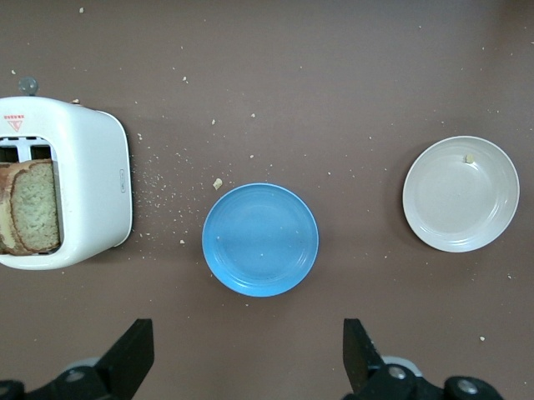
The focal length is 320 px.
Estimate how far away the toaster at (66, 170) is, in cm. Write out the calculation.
True span ≈ 21.1 cm
Opposite edges: (66, 102), (66, 266)
Span in pixels = 266 - 102 = 164 px
Depth = focal length · true span / span in pixels = 320 · 21.1 / 164 = 41.2 cm
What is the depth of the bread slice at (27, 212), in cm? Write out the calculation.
True span ≈ 10.4 cm
Opposite edges: (23, 162), (31, 253)
Span in pixels = √((31 - 23)² + (253 - 162)²) = 91 px
Depth = focal length · true span / span in pixels = 320 · 10.4 / 91 = 36.6 cm
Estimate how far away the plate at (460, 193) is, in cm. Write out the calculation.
True span ≈ 19.8 cm
Opposite edges: (461, 137), (461, 252)
Span in pixels = 252 - 137 = 115 px
Depth = focal length · true span / span in pixels = 320 · 19.8 / 115 = 55.1 cm
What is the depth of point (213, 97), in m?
0.549
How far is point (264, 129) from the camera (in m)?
0.555
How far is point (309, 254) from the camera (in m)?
0.563
